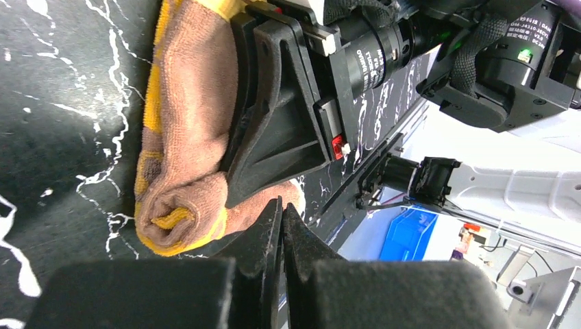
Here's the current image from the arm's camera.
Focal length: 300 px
the point at (270, 196) observed depth: 9.1 in
extra camera distance the point at (203, 240) compared to the point at (115, 142): 1.0 in
point-to-point distance the point at (270, 196)–the point at (203, 240): 2.6 in
